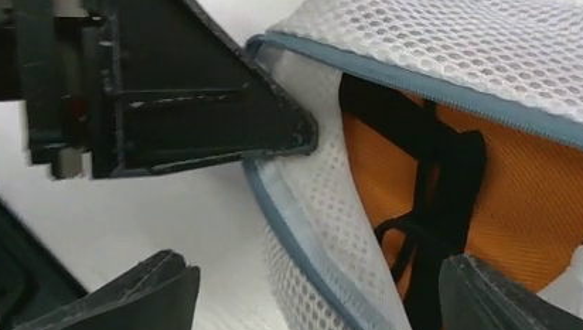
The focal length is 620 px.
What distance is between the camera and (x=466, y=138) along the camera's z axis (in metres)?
0.23

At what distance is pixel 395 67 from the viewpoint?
176 mm

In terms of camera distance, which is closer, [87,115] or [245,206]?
[87,115]

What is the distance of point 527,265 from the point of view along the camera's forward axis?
231mm

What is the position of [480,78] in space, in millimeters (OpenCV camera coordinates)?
(53, -24, 169)

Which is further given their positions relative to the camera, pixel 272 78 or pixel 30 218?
pixel 30 218

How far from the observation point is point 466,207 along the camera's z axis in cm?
23.9

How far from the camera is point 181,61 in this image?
0.21 m

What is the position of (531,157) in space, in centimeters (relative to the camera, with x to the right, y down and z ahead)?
(9.0, -0.3, 22.5)

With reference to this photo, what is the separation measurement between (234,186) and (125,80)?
0.12m

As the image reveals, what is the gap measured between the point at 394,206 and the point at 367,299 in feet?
0.18

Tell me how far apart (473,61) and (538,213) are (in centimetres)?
8.4

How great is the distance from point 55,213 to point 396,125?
0.660ft

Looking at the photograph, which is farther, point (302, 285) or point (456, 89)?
point (302, 285)

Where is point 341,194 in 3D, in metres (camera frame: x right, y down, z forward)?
(0.019, 0.011, 0.228)

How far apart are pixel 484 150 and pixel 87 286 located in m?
0.21

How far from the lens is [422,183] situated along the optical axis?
0.24 meters

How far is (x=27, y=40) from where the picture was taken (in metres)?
0.17

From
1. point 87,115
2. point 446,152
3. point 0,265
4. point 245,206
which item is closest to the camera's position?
point 87,115

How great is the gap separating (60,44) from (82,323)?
109 millimetres

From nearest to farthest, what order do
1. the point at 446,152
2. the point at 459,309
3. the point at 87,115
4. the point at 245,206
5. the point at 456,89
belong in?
the point at 459,309 → the point at 456,89 → the point at 87,115 → the point at 446,152 → the point at 245,206

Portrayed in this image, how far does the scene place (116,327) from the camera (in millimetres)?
98

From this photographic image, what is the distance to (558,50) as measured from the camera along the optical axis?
0.581ft
